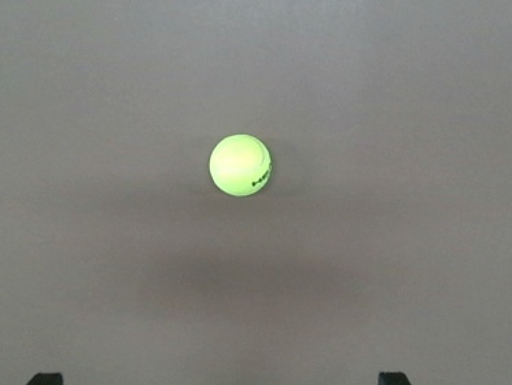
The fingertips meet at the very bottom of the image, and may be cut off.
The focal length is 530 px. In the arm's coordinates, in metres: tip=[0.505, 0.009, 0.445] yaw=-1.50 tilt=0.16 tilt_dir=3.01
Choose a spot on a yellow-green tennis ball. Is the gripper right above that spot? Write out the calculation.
Yellow-green tennis ball: at (242, 158)
Where the gripper would land: (259, 147)
Offset right in the picture ≈ -0.018 m
Offset up in the picture ≈ -0.009 m
Picture right, in the arm's axes = (cos(yaw), sin(yaw)) = (cos(-1.50), sin(-1.50)) = (0.071, -0.997)
Picture up, in the arm's axes = (-sin(yaw), cos(yaw)) = (0.997, 0.071)
Move = offset right × picture right + offset up × picture up = -0.018 × (0.071, -0.997) + (-0.009) × (0.997, 0.071) = (-0.010, 0.017) m
New position = tip + move = (0.505, 0.009) + (-0.010, 0.017) = (0.495, 0.026) m
Distance to move = √((-0.010)² + 0.017²) = 0.01972 m
Lined up (within 0.02 m)? 0.01972 < 0.02, so yes
